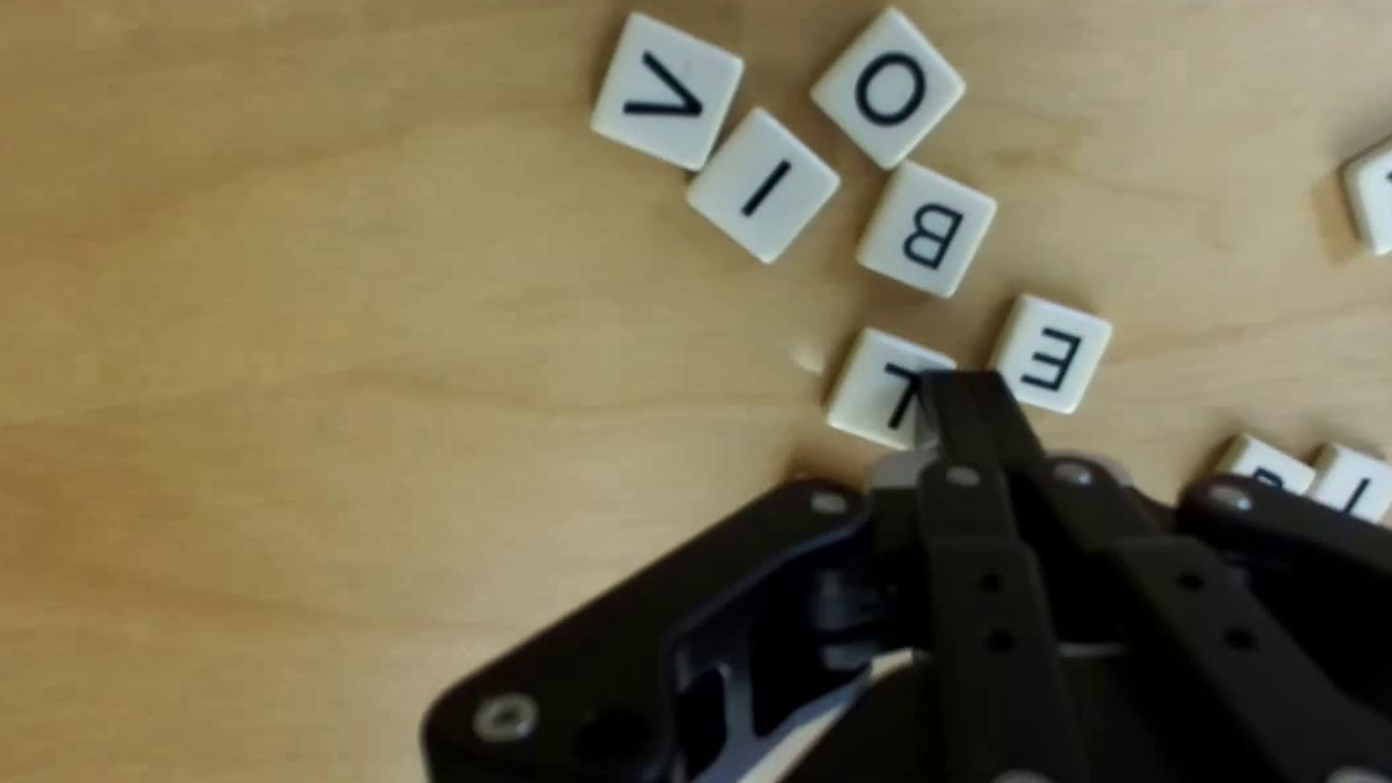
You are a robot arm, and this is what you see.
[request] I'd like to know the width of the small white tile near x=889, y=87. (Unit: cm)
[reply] 1.9
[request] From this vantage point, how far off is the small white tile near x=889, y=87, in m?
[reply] 0.150
